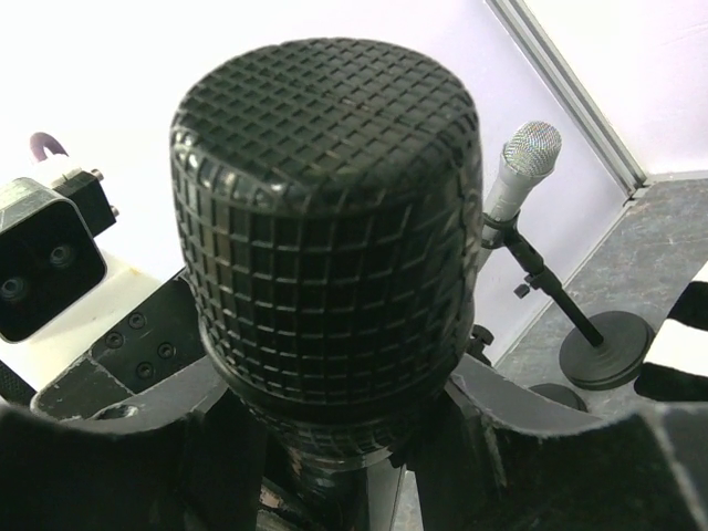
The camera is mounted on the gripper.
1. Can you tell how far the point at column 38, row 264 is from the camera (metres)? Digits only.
0.155
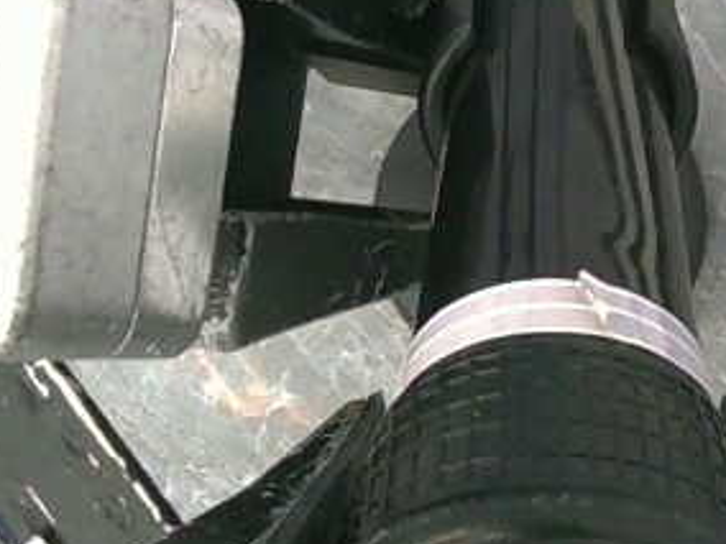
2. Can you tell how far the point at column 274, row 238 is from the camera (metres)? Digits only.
0.177
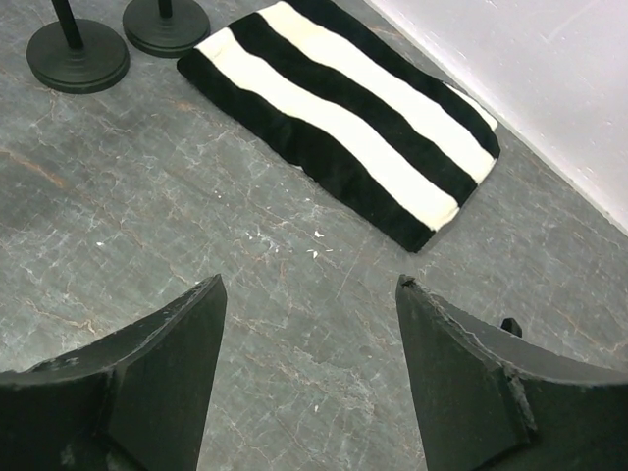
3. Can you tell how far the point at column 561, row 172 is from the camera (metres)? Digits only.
0.606
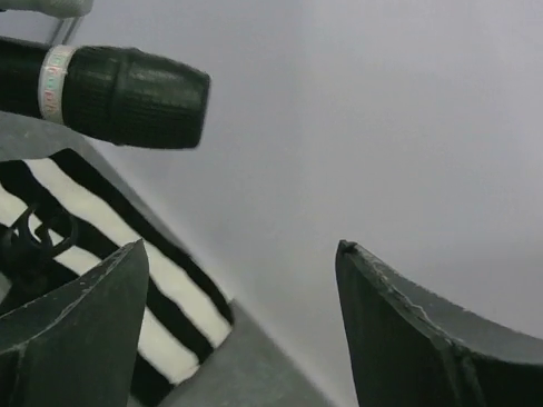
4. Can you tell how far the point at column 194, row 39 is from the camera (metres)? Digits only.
0.805
